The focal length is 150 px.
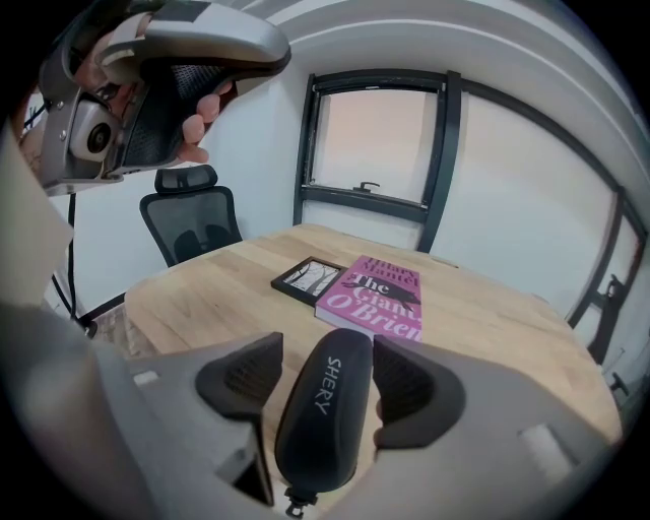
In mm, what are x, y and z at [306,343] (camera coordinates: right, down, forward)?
(-27, 119, 196)

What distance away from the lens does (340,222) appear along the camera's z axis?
1.111 m

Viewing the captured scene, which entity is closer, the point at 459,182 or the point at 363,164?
the point at 459,182

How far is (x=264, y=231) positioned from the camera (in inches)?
41.35

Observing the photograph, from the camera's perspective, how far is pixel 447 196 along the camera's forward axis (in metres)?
0.665

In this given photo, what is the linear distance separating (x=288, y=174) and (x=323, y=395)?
3.792ft

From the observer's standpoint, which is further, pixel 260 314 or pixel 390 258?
pixel 390 258

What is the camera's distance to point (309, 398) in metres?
0.094

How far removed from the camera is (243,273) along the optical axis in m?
0.327

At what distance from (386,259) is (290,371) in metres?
0.443

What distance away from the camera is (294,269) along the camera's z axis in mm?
346

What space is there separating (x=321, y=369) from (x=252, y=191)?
115.7cm

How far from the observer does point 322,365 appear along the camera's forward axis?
0.396 ft

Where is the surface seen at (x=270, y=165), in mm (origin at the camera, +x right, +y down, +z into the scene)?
(-343, -581, 836)

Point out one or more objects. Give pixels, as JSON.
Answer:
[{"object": "black oval glasses case", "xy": [326, 406]}]

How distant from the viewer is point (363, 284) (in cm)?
29.1

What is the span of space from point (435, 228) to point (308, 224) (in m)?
0.711

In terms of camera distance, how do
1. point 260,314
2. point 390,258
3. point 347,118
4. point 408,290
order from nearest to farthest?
point 260,314 → point 408,290 → point 390,258 → point 347,118
